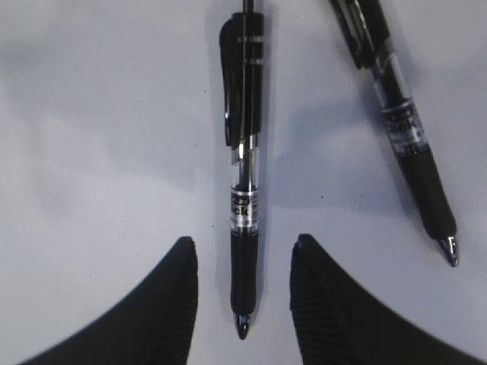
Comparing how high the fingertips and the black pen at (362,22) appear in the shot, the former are lower.
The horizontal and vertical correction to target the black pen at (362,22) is 42 mm right and 65 mm up.
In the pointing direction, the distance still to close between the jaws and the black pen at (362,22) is 37 mm.
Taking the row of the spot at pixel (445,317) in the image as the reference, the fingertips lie above it.
